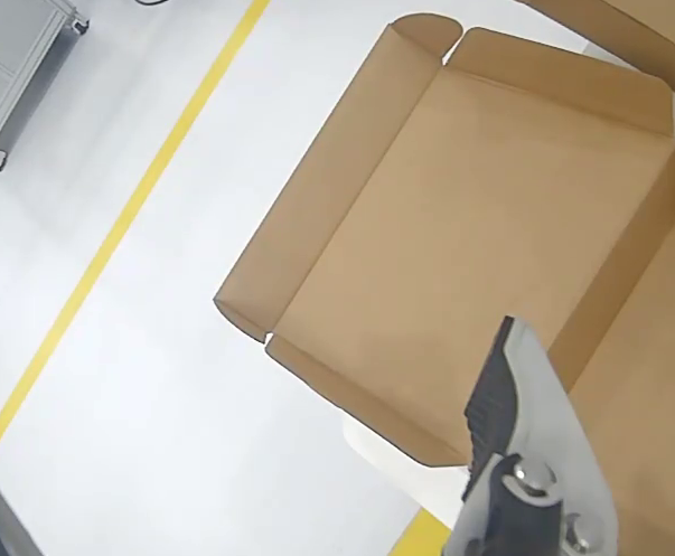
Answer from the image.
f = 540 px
Is the spot at (x=544, y=309) nearer to the point the photo was taken from than the spot at (x=437, y=110)?
Options: Yes | No
Answer: Yes
If I'm looking through this camera, how far away is the spot at (x=602, y=151)?
Options: 18.5 cm | 29.6 cm | 76.1 cm | 47.5 cm
Answer: 47.5 cm
How far into the scene is the spot at (x=58, y=21), counting from the camera?
Options: 131.1 cm | 68.3 cm | 35.6 cm | 251.5 cm
Answer: 251.5 cm
Quick one: depth of the spot at (x=306, y=299)?
Options: 49.9 cm | 26.7 cm
Answer: 49.9 cm
Find the distance between the spot at (x=341, y=143) and the camera.
Options: 258.7 cm | 87.1 cm | 50.6 cm | 150.2 cm
Answer: 50.6 cm
Tell me the distance from the camera to the spot at (x=467, y=54).
Options: 50.8 cm | 25.5 cm
Answer: 50.8 cm
